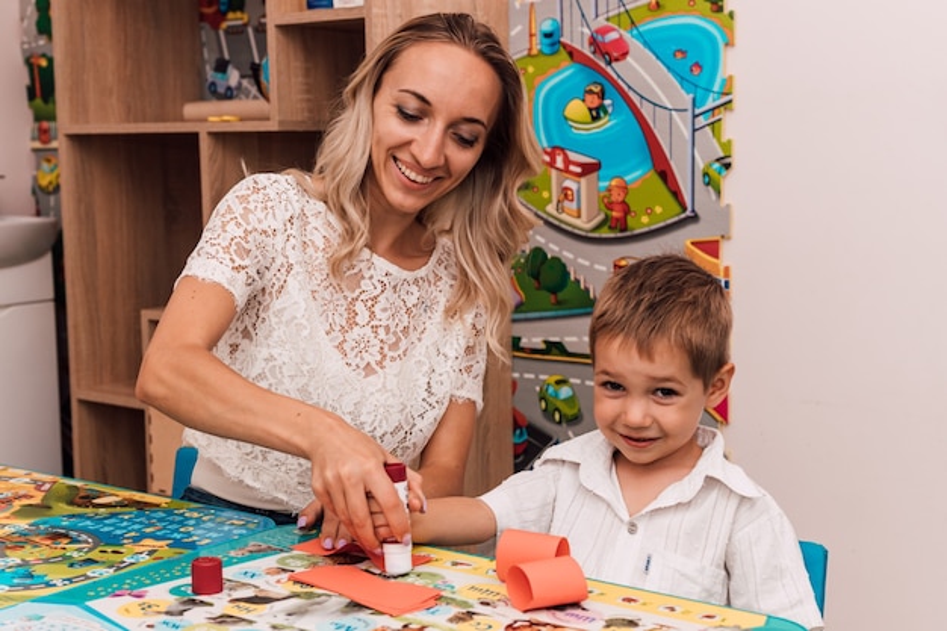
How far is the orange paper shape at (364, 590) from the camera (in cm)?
120.1
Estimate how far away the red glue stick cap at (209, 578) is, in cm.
118.1
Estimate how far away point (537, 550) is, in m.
1.24
